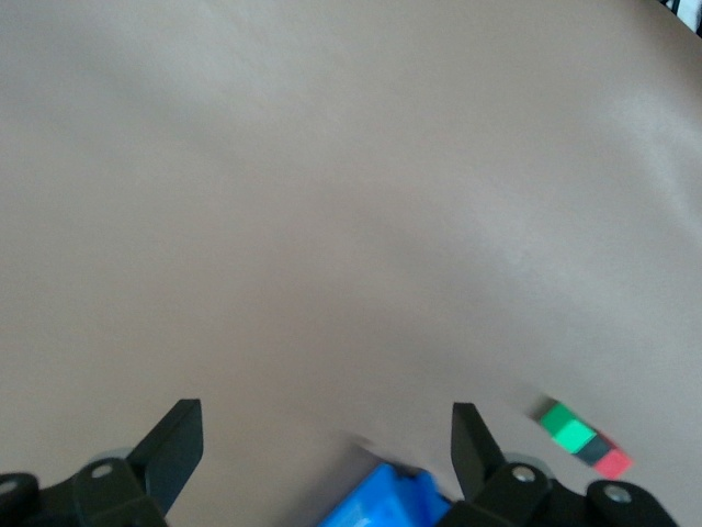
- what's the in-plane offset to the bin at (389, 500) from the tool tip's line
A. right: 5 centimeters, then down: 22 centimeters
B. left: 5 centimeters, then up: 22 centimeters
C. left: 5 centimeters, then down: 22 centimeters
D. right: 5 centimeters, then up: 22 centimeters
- A
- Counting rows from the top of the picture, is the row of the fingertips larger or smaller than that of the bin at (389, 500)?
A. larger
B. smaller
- B
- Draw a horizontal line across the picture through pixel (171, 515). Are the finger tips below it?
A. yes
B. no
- B
